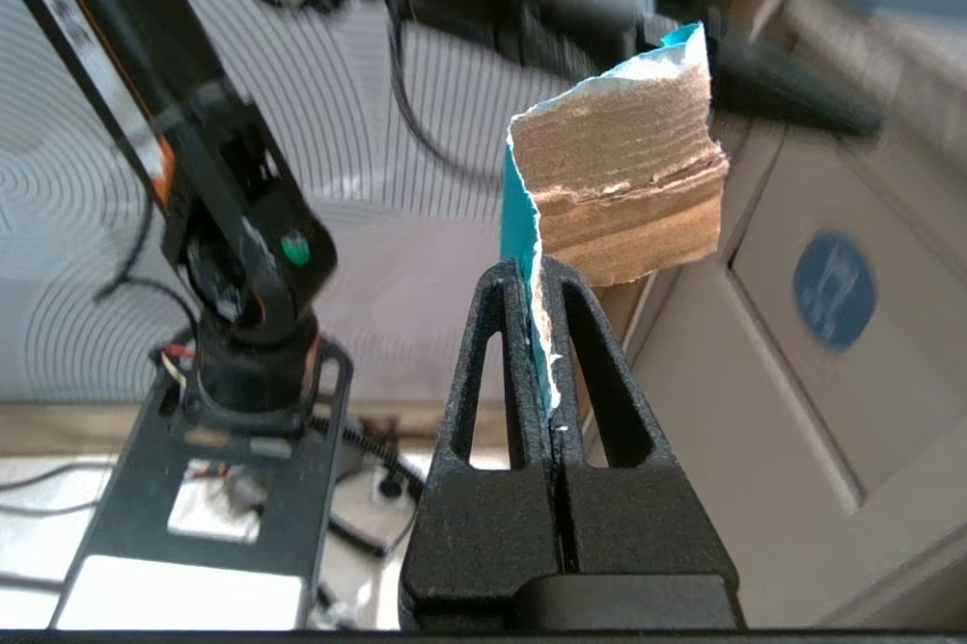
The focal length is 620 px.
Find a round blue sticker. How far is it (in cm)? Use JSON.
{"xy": [833, 279], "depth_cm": 55.5}
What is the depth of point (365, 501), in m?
1.061
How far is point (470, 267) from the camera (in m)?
0.898
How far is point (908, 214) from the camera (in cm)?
47.2
